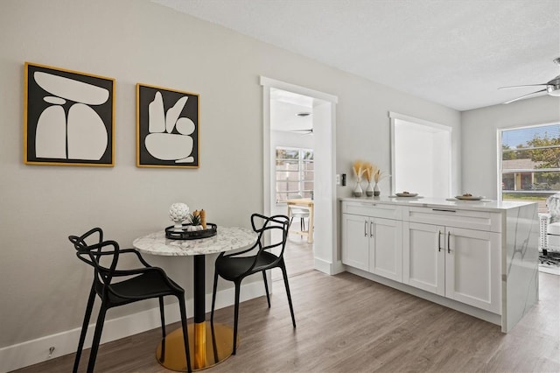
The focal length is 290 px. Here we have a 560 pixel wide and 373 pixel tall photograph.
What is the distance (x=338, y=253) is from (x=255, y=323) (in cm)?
161

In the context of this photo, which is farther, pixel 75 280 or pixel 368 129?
pixel 368 129

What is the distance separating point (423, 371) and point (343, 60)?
3.14m

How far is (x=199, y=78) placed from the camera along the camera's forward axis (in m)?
2.58

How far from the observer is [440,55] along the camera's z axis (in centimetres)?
329

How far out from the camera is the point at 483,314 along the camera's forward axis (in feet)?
7.97

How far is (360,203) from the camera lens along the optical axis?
343 centimetres

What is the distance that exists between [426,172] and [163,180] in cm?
530

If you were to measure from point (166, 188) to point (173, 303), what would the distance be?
969mm

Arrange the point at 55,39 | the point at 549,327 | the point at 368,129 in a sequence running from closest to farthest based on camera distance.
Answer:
the point at 55,39 → the point at 549,327 → the point at 368,129

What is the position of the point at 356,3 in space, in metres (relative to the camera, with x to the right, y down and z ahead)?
(0.62, -1.48, 2.32)

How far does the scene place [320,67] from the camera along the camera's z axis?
3.52 metres

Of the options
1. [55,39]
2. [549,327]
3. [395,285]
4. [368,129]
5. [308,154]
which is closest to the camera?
[55,39]

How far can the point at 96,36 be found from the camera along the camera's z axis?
2.11 metres

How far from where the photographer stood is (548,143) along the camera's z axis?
16.5 feet

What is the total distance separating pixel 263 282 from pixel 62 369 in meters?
1.65

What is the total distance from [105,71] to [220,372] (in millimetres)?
2236

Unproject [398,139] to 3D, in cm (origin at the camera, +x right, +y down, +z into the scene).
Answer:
(258, -102, 626)

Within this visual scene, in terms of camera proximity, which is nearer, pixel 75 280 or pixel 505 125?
pixel 75 280

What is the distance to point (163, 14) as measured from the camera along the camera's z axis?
239cm

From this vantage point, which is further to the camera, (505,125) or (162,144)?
(505,125)

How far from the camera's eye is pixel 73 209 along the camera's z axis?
6.62 ft

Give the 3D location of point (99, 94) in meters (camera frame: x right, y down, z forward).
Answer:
(-1.32, -0.67, 2.10)
